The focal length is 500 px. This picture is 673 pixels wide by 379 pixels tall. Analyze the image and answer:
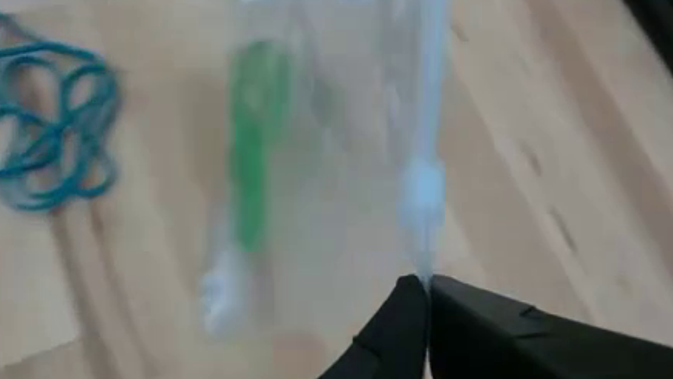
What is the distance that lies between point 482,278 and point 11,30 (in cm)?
25.8

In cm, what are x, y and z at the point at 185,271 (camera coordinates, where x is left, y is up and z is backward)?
(6.6, -3.6, -22.2)

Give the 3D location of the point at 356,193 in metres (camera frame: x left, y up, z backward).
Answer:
(-0.010, -0.002, -0.245)

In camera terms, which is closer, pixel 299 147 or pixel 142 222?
pixel 142 222

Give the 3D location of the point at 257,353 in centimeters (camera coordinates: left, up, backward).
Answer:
(3.3, -7.0, -21.3)

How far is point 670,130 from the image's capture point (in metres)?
0.288

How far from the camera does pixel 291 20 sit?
278mm

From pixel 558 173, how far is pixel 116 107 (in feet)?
0.751

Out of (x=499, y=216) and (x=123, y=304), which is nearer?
(x=123, y=304)

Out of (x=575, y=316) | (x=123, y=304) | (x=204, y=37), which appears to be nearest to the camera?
(x=123, y=304)

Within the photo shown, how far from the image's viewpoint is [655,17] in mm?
312

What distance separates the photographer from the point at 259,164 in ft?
0.804

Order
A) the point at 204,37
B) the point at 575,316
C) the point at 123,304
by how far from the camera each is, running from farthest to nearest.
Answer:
the point at 204,37 > the point at 575,316 > the point at 123,304

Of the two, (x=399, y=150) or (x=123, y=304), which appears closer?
(x=123, y=304)

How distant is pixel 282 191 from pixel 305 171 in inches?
0.61

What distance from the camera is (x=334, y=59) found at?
27.2 cm

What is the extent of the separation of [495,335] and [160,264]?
0.604 ft

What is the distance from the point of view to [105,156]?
237mm

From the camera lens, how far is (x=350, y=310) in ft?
0.734

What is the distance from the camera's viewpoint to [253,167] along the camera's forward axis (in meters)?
0.244

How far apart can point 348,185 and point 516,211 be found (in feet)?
0.292

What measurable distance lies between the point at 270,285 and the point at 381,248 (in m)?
0.054

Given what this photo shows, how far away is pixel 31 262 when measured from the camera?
0.216 m
